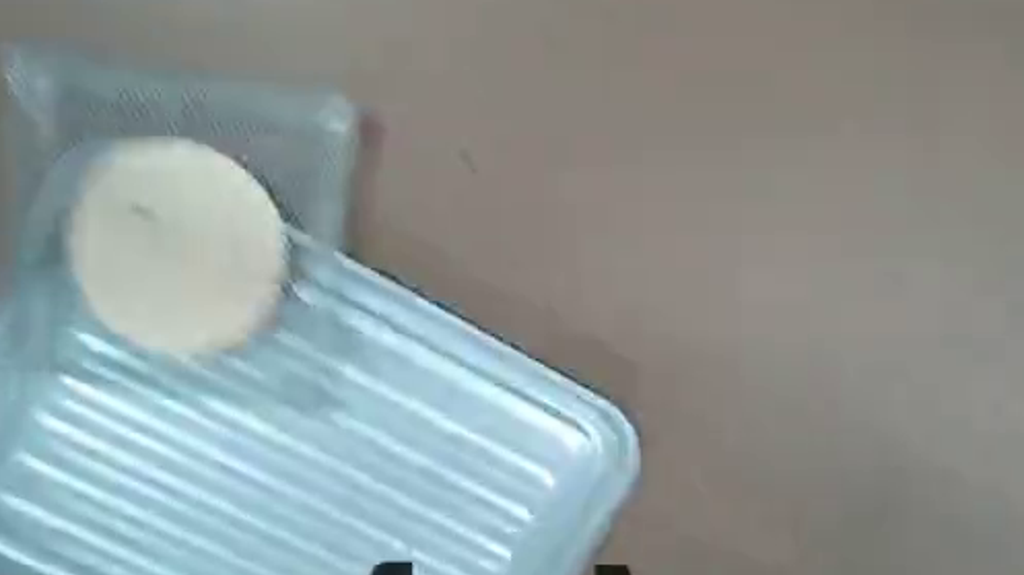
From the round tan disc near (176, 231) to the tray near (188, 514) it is 0.123 m.
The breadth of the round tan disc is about 0.083 m.
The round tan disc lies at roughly 0.311 m from the camera.
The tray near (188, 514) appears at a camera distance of 0.346 m.
